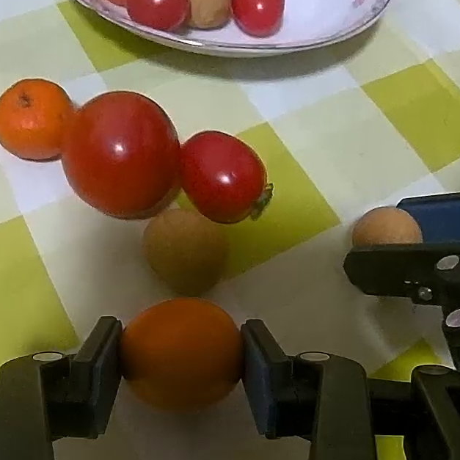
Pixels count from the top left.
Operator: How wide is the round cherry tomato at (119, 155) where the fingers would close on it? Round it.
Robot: approximately 4 centimetres
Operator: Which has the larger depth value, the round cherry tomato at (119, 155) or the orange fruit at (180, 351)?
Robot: the round cherry tomato
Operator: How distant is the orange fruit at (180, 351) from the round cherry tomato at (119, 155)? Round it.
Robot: approximately 7 centimetres
